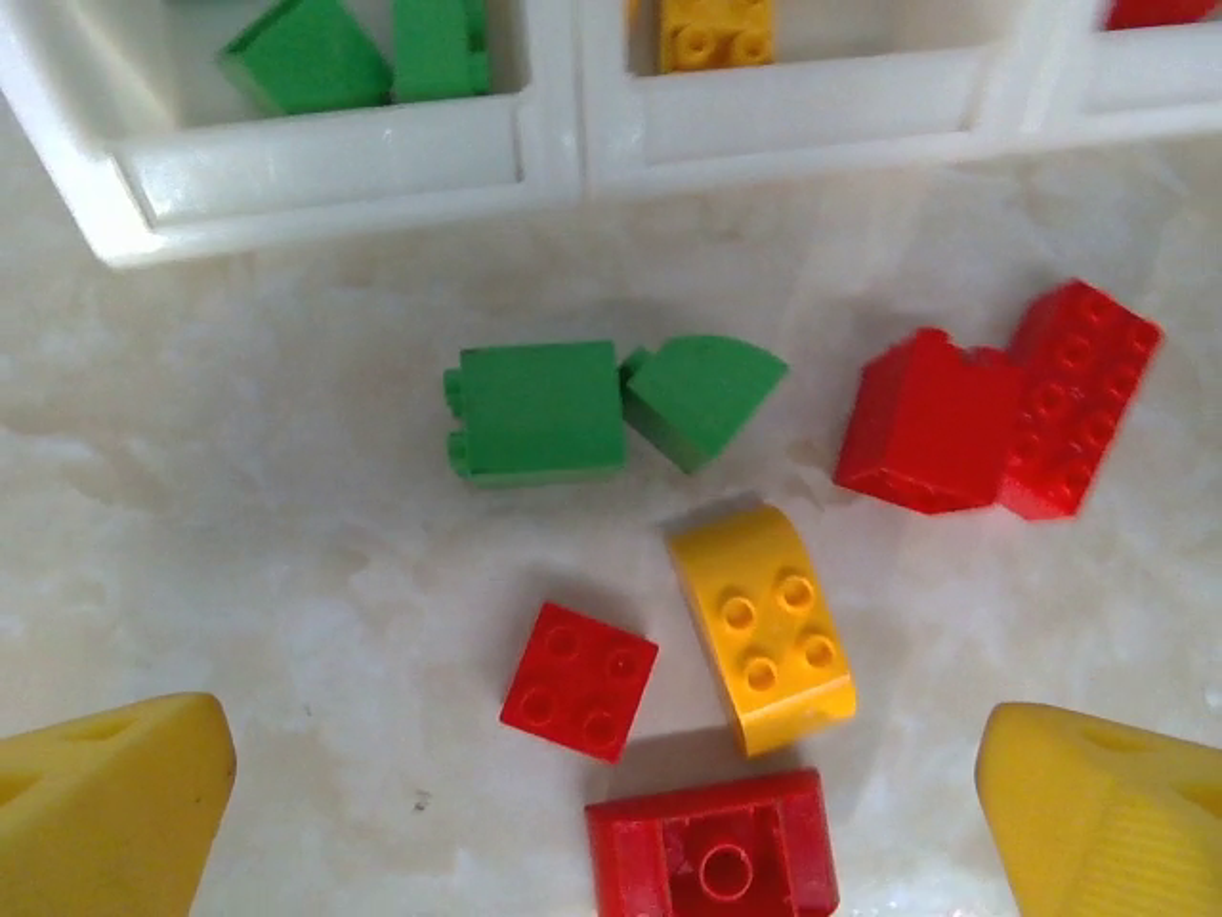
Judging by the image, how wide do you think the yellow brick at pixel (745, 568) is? The real width of the yellow brick at pixel (745, 568) is roughly 0.033 metres.
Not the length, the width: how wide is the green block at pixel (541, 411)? Side to side, the width of the green block at pixel (541, 411) is about 0.039 metres.
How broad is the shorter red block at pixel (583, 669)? The span of the shorter red block at pixel (583, 669) from edge to edge is 0.031 metres.
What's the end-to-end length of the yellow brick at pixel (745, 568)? Along its longest axis, the yellow brick at pixel (745, 568) measures 0.059 metres.
